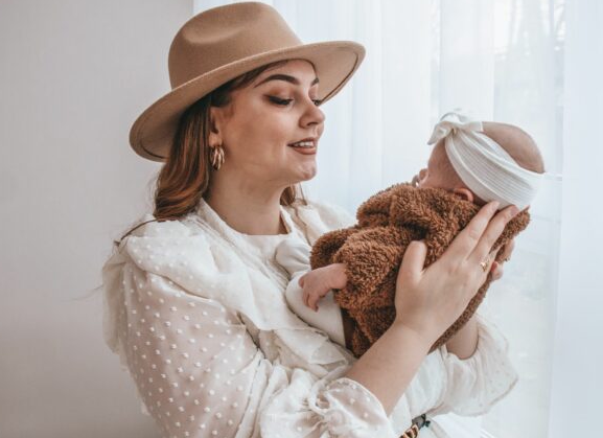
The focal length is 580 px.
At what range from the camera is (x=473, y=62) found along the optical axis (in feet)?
3.70

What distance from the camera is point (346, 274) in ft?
2.88

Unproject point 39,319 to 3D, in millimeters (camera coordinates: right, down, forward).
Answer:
(-1107, 426, 2530)

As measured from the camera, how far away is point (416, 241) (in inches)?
35.8

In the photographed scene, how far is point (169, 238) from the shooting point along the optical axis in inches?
40.4

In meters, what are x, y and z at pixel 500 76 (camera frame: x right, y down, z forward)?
(0.39, -0.28, 1.13)

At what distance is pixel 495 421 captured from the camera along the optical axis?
47.5 inches

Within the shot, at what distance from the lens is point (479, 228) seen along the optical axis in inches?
35.4

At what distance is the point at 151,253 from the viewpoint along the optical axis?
0.98 meters

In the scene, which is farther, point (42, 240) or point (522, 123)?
point (42, 240)

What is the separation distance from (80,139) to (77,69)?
0.29 metres

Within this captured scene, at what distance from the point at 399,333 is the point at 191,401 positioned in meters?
0.33

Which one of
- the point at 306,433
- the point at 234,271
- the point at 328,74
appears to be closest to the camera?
the point at 306,433

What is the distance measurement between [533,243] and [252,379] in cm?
58

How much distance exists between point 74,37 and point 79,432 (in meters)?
1.71

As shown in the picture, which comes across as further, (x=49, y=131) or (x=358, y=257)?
(x=49, y=131)

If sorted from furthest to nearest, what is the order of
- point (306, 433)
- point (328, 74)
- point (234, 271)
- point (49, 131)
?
point (49, 131)
point (328, 74)
point (234, 271)
point (306, 433)

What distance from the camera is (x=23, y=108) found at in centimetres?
246

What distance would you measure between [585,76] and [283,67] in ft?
1.81

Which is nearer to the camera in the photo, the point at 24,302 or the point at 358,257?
the point at 358,257

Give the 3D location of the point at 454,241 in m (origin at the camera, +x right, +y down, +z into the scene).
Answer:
(0.24, 0.04, 0.92)

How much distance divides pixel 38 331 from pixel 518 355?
6.88 ft

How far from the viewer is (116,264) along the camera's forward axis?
1113 millimetres
